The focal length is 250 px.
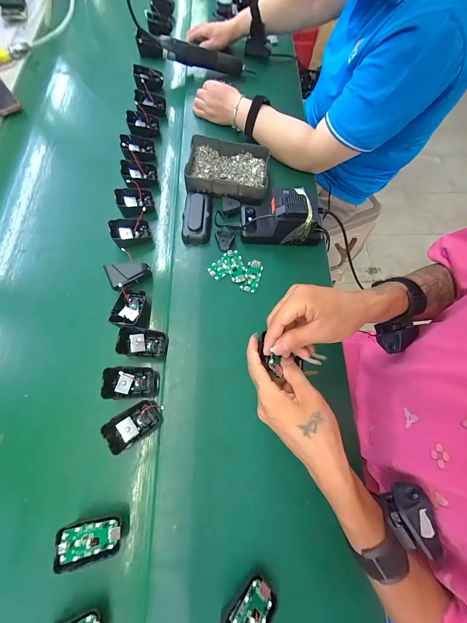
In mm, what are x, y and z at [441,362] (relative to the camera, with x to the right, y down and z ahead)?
(213, 52, 256)

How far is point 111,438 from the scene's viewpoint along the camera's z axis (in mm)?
328

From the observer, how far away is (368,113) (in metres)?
0.433

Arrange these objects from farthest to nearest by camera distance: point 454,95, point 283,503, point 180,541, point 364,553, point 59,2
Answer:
point 59,2
point 454,95
point 283,503
point 180,541
point 364,553

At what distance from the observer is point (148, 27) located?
0.670 meters

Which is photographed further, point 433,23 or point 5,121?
point 5,121

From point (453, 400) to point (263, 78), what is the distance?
835mm

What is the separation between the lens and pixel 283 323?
0.913 feet

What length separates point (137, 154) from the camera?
51.0 centimetres

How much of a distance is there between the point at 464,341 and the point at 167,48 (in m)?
0.824

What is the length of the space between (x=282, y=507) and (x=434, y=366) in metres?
0.308

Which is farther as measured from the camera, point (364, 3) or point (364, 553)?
point (364, 3)

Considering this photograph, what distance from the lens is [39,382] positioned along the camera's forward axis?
0.426m

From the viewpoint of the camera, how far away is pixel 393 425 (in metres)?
0.308

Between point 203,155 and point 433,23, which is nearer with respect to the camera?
point 433,23

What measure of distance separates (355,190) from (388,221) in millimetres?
1119

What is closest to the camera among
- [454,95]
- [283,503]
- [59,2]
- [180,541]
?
[180,541]

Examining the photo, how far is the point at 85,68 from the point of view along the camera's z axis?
0.666 meters

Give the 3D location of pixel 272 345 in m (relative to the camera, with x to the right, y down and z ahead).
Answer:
(0.045, 0.039, 0.287)

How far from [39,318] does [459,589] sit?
2.099 ft

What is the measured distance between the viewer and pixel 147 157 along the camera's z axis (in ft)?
1.697

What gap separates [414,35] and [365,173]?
0.262 metres

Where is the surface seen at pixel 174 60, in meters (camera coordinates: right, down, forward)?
(-0.144, -0.612, 0.609)
